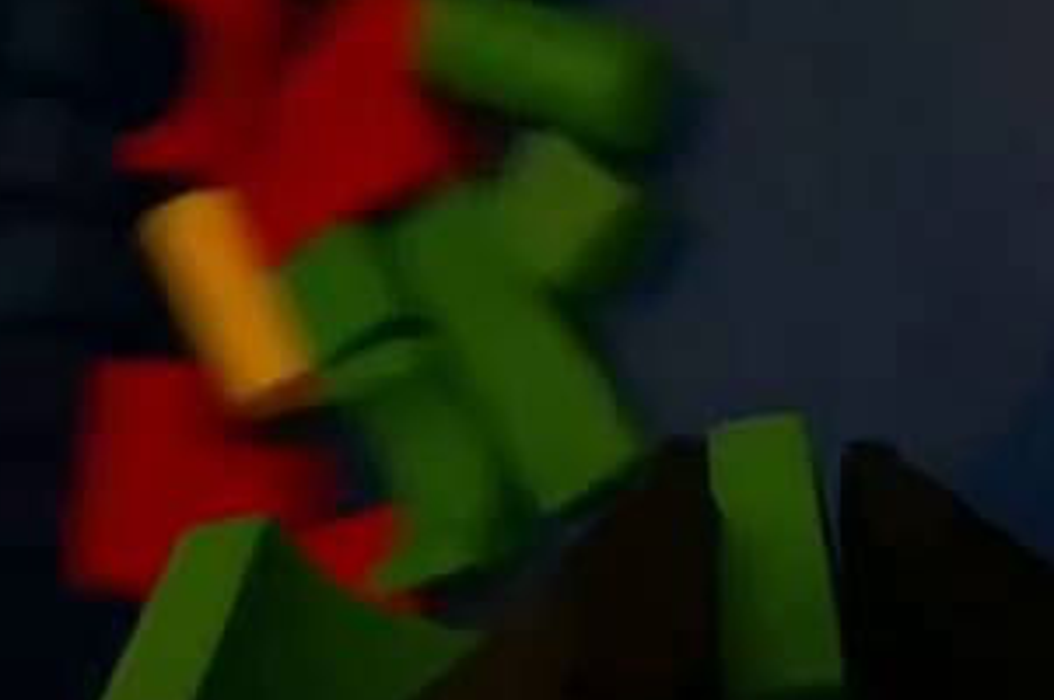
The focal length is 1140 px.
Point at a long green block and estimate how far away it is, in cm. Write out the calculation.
Pixel: (527, 372)
Opposite edges: (424, 201), (597, 489)
Size in pixels = sqrt((597 - 424)**2 + (489 - 201)**2) = 336 px
Real size ~ 9.0 cm
Distance = focal length * real size / size in pixels = 1140 * 9.0 / 336 = 30.5 cm
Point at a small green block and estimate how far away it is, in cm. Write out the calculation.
Pixel: (576, 211)
Opposite edges: (503, 171), (629, 265)
Size in pixels = sqrt((629 - 503)**2 + (265 - 171)**2) = 157 px
Real size ~ 4.0 cm
Distance = focal length * real size / size in pixels = 1140 * 4.0 / 157 = 29.0 cm
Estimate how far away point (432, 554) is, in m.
0.282
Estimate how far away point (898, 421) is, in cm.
27.0
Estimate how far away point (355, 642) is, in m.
0.107
